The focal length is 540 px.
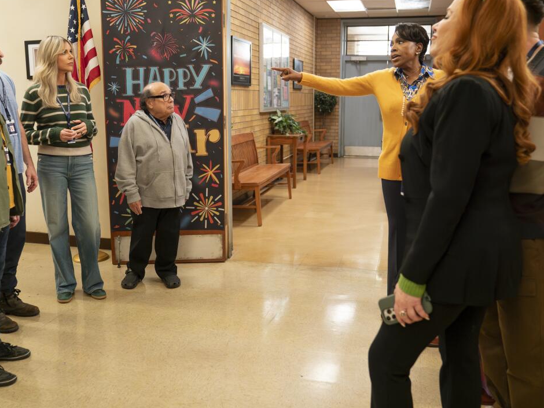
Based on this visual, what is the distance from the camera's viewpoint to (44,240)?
513 cm

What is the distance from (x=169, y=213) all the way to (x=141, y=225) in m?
0.22

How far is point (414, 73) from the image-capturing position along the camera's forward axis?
298 centimetres

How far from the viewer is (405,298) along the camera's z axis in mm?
1488

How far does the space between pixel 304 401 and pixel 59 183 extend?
83.6 inches

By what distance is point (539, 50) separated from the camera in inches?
66.7

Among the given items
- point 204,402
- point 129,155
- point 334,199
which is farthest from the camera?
point 334,199

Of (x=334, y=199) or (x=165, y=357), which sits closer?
(x=165, y=357)

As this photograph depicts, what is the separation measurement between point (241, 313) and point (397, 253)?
1.10 m

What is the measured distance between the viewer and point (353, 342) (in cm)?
309

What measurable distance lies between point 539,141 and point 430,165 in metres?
0.35

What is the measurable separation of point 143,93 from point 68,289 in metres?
1.44

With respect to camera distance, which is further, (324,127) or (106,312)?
(324,127)

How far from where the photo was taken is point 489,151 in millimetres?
1421

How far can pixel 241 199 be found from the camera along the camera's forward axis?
23.4 ft

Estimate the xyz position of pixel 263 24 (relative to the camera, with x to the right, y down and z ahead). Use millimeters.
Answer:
(-122, -2588, 7758)

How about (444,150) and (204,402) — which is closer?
(444,150)

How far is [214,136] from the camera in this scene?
4.33 meters

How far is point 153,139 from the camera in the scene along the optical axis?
3716mm

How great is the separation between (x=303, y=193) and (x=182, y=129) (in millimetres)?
4110

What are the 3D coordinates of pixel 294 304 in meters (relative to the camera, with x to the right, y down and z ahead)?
(0.15, 0.67, 3.64)

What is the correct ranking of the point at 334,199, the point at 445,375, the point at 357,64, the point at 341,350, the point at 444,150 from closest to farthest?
the point at 444,150, the point at 445,375, the point at 341,350, the point at 334,199, the point at 357,64

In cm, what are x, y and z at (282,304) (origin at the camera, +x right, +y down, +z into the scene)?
(7, 67, 364)
